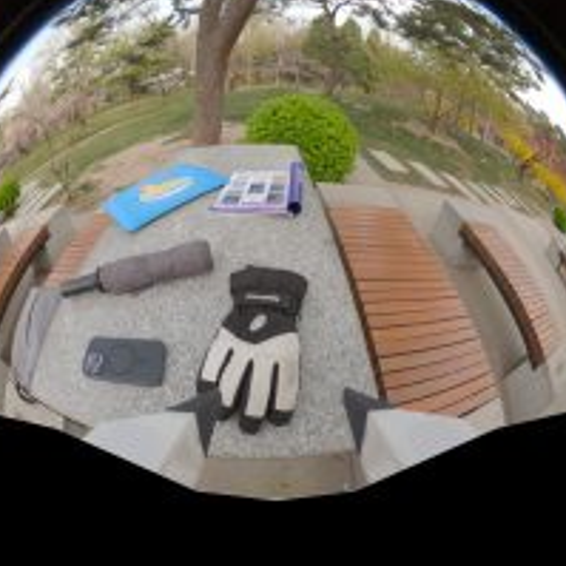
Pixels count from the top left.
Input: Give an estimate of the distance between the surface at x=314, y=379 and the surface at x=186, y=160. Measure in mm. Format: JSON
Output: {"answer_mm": 961}
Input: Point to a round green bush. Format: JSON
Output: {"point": [302, 132]}
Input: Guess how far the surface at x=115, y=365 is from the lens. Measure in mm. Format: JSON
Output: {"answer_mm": 282}
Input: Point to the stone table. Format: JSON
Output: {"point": [319, 263]}
